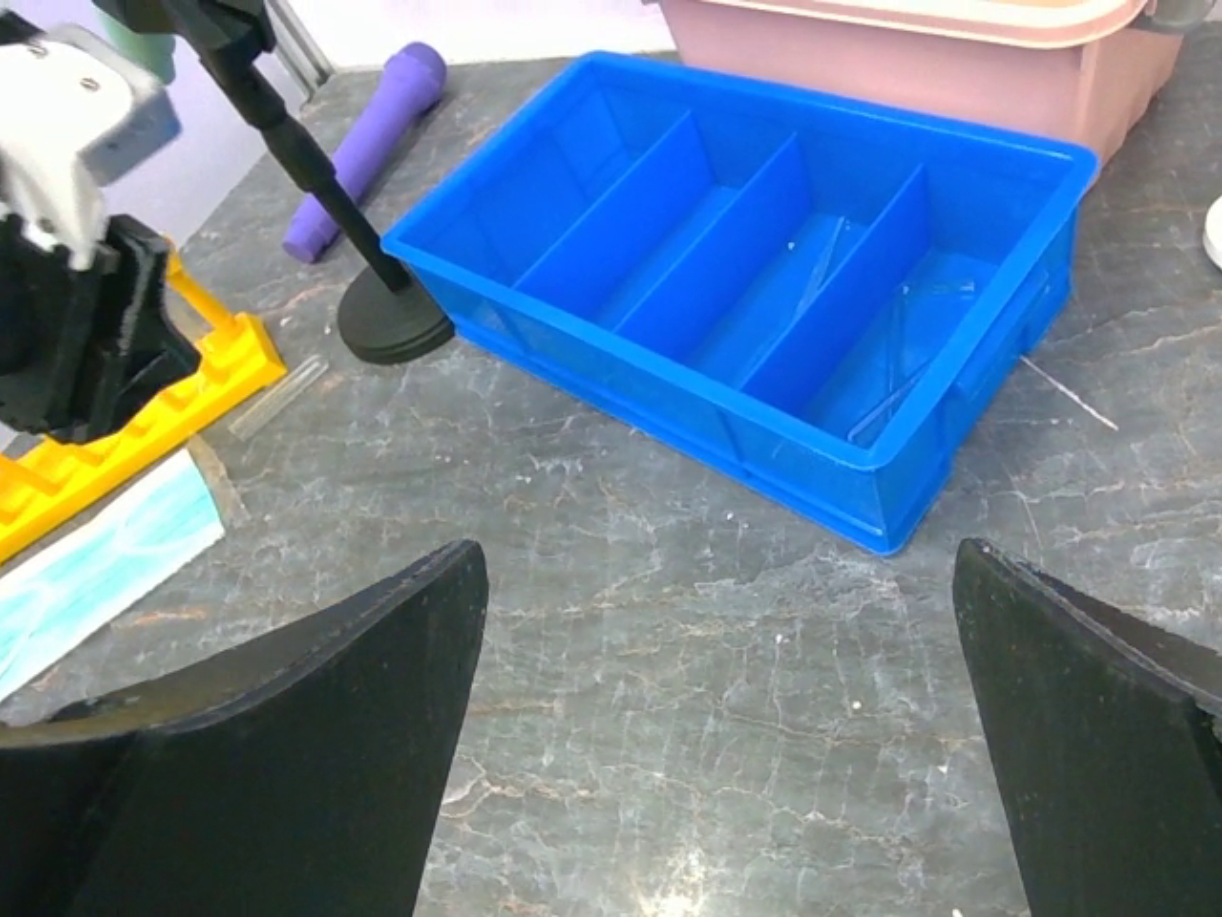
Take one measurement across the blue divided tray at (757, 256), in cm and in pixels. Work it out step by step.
Actual size ≈ 20.4 cm
Edges: (642, 428), (816, 95)
Size in the image = sqrt((816 - 642)^2 + (428 - 95)^2) = 376 px
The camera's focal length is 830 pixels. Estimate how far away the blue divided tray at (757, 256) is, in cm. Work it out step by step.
Distance = focal length * actual size / size in the image = 830 * 20.4 / 376 = 45.0 cm
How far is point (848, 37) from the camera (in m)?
0.41
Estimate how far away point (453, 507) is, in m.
0.47
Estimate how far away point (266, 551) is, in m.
0.49
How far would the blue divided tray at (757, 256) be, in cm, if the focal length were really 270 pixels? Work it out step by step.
Distance = focal length * actual size / size in the image = 270 * 20.4 / 376 = 14.6 cm
